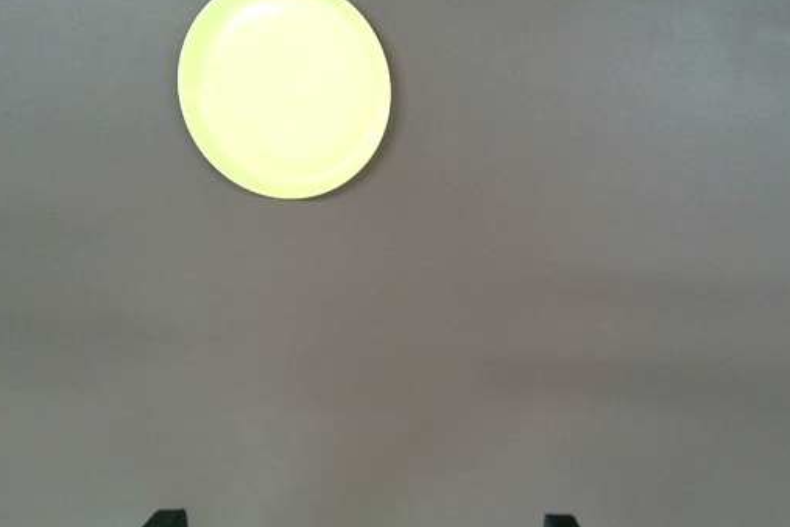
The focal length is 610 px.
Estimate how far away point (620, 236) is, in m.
0.591
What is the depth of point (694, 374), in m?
0.641
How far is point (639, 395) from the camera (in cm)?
64.7
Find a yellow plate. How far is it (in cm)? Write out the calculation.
Location: (281, 77)
Opposite edges: (178, 87), (390, 87)
Span in the image = 390 - 178 = 212 px
Physical span ≈ 18.6 cm
Distance from the camera = focal length * physical span / span in the image = 610 * 18.6 / 212 = 53.5 cm
